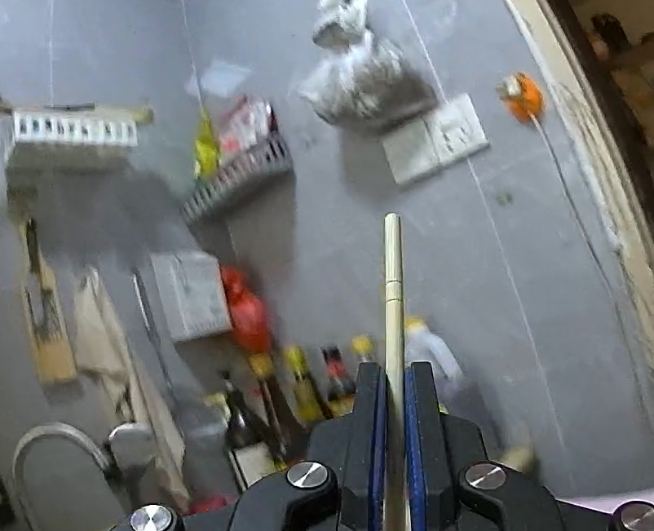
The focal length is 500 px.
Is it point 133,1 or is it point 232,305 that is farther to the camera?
point 133,1

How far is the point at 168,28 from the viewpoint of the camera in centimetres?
117.0

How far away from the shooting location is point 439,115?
751mm

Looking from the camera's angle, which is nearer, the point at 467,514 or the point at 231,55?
the point at 467,514

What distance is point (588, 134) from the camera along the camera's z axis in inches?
24.35

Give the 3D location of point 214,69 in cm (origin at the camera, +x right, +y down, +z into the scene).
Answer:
(-28.3, -46.8, 113.3)

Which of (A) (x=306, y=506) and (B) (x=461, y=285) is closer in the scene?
(A) (x=306, y=506)

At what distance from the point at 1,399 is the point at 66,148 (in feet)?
1.446

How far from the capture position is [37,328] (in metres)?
0.751

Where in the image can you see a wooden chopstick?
(391, 290)

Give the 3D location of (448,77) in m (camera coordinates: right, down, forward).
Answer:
(0.189, -0.299, 0.741)

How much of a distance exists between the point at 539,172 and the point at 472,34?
9.73 inches

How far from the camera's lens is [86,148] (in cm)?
82.5

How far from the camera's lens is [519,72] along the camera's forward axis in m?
0.665

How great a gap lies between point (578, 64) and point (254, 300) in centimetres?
73.7

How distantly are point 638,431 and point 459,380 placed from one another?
284 millimetres

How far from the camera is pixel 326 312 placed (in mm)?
960

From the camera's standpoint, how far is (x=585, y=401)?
0.646 m
